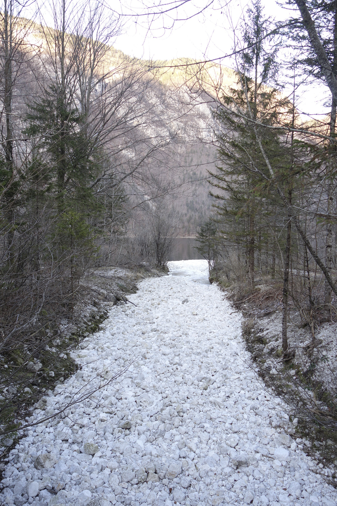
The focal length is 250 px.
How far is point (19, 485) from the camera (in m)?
1.944
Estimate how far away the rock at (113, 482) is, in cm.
210.4
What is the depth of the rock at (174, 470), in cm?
224.2
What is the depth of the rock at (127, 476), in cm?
216.8
